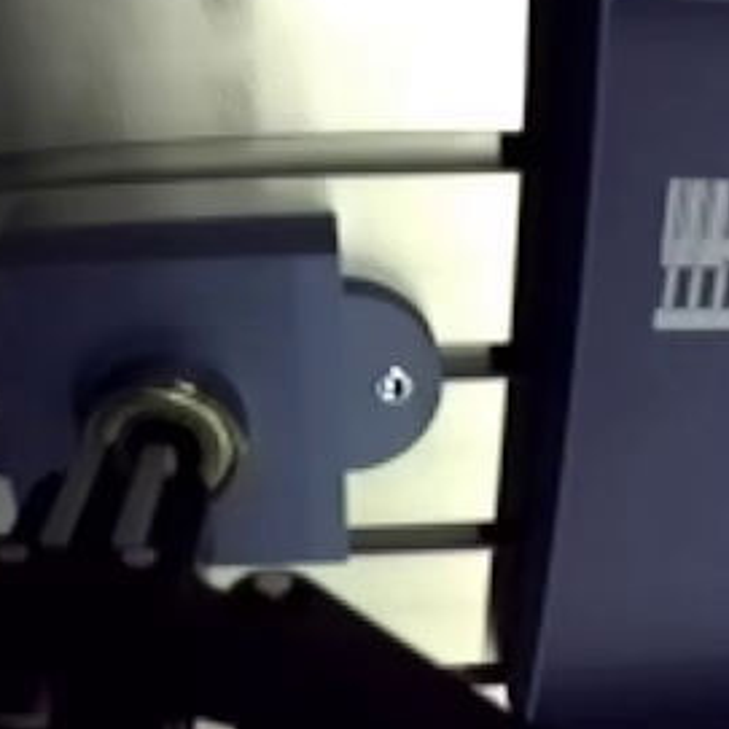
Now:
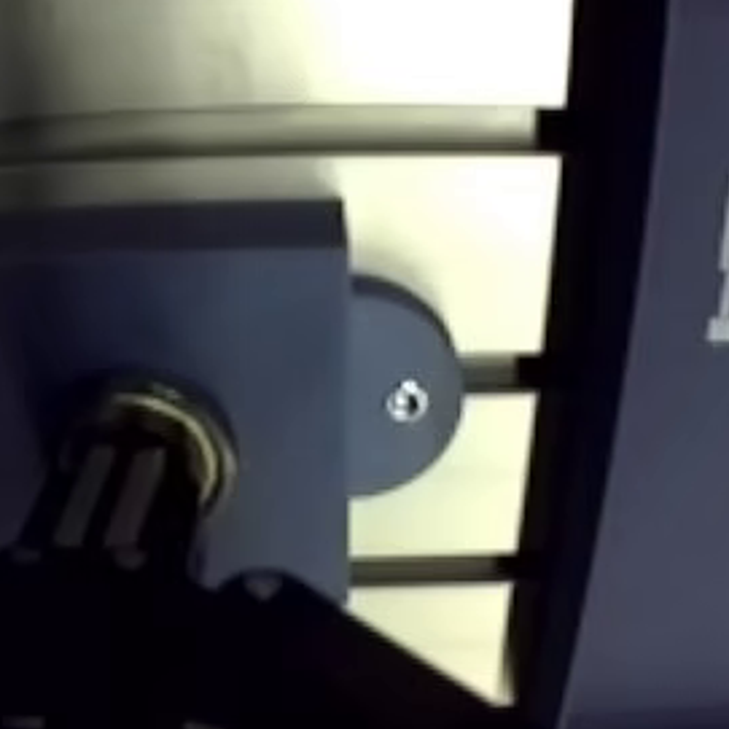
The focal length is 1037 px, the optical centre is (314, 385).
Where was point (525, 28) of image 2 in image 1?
[488, 65]
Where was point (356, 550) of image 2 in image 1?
[353, 519]
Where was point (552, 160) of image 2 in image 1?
[514, 175]
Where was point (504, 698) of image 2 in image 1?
[489, 657]
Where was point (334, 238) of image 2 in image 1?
[329, 246]
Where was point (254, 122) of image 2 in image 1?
[260, 148]
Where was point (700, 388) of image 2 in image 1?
[650, 373]
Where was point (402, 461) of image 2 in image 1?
[391, 438]
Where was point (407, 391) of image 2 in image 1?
[394, 376]
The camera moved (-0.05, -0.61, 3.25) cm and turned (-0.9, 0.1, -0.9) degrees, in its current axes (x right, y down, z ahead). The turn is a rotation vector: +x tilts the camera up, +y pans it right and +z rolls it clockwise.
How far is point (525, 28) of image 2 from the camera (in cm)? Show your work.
Match in image 1: (488, 65)
Lens distortion: too large to triangulate
Depth ≈ 17.0 cm
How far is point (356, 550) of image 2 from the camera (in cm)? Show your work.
Match in image 1: (353, 519)
Lens distortion: small
Without the rotation = (353, 519) rotated by (0.9, -0.1, 0.9) degrees = (349, 503)
Parallax in y = 503 − 550 = -47 px
Pixels from centre = 503 − 385 = 118 px
Depth = (focal length × move down − pixels from centre × move ahead) / parallax = (1037 × (-0.61) − 118 × 3.25) / (-47) = (-632.57 − 383.5) / (-47) = -1016.07 / (-47) = 21.6 cm
